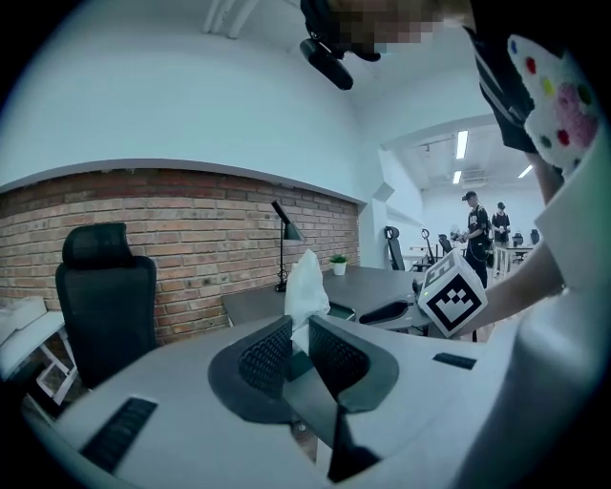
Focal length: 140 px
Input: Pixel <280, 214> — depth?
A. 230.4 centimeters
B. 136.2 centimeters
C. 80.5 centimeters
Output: C
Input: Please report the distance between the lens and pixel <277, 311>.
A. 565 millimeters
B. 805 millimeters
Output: A
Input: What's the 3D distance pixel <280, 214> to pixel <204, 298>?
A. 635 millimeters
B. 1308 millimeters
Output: A
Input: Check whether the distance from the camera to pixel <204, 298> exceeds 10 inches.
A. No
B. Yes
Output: B
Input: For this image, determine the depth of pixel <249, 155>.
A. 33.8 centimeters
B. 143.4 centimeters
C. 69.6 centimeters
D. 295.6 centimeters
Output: C
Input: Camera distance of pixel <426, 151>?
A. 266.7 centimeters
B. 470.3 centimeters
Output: A
